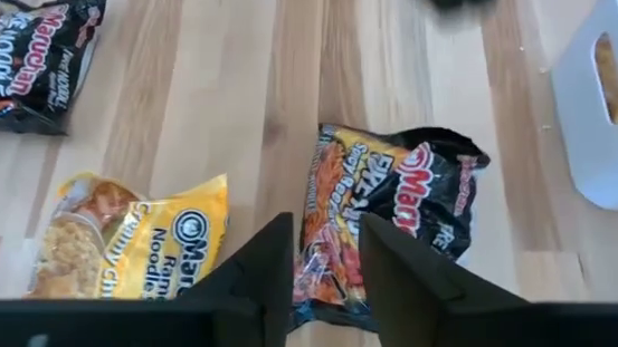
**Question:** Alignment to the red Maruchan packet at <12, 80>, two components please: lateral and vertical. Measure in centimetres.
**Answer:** left: 23.7 cm, up: 1.9 cm

